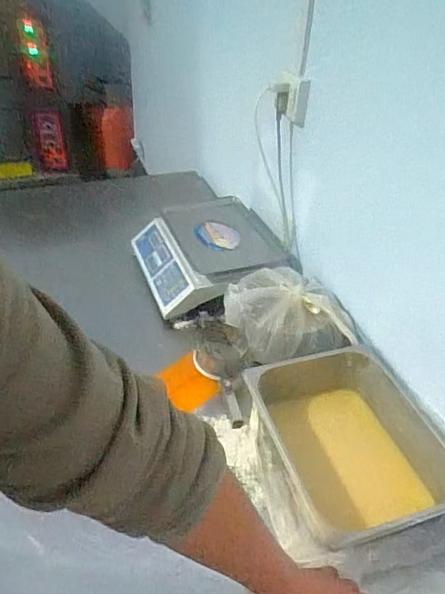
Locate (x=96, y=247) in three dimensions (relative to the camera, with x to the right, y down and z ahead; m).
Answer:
(-0.376, -0.147, 1.390)

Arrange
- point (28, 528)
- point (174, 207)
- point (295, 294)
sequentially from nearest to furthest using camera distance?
point (28, 528) → point (295, 294) → point (174, 207)

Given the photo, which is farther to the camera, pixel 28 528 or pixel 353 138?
pixel 353 138

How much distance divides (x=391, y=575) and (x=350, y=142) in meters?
0.82

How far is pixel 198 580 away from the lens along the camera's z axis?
0.71 m

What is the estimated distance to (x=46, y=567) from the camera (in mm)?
725

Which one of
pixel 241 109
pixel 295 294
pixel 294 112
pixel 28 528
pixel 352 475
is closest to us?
pixel 28 528

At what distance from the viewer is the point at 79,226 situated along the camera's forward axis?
1.45 metres

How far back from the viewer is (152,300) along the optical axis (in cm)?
115.2

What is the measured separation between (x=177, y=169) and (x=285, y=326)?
1042mm

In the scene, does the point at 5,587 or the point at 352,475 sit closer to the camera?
the point at 5,587

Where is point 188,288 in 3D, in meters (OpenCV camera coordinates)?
(-0.081, -0.021, 1.106)

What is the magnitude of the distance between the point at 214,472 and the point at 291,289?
0.60 m

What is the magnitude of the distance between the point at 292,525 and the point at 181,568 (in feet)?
0.60

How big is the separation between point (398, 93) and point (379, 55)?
8.9 centimetres

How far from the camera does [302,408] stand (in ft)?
2.99

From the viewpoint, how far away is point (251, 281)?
1015mm

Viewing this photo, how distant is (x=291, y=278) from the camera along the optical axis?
1.03 m

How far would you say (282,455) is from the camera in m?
0.78

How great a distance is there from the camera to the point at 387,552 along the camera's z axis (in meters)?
0.69

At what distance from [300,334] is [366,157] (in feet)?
1.39

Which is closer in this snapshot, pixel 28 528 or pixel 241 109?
pixel 28 528

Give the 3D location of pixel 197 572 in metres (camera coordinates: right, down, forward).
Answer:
(-0.039, 0.421, 0.709)
